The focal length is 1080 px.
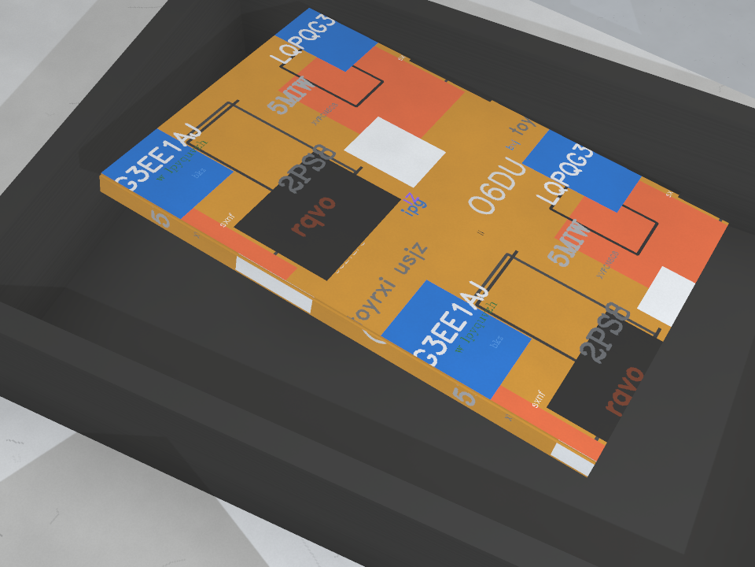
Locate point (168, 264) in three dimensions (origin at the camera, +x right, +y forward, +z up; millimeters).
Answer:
(-106, 551, 10)

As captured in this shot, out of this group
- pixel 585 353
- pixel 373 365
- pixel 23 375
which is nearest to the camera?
pixel 585 353

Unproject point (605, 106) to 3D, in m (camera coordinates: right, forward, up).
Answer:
(0.114, 0.545, 0.089)

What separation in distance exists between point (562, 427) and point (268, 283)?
13.1 centimetres

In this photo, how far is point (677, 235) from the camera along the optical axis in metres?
0.492

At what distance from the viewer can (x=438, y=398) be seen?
1.675ft

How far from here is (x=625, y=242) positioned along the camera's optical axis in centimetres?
48.4

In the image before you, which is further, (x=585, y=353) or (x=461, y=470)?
(x=461, y=470)

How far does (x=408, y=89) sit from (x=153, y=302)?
0.164 meters

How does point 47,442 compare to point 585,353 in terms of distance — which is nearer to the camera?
point 585,353

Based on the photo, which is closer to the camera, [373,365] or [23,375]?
[23,375]

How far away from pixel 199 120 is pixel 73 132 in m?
0.062

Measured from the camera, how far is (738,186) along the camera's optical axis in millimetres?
546

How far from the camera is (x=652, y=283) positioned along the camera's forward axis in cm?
46.9

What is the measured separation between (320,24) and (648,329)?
0.755 feet

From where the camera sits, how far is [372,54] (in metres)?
0.543

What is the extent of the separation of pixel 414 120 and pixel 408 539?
7.91 inches

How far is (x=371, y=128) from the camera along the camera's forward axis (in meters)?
0.506

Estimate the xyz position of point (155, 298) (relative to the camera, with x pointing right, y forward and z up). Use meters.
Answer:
(-0.111, 0.540, -0.007)

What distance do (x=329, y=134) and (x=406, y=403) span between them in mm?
130

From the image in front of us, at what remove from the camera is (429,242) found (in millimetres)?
464

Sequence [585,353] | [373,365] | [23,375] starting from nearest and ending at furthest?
[585,353] < [23,375] < [373,365]

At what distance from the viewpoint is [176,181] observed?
0.464 metres
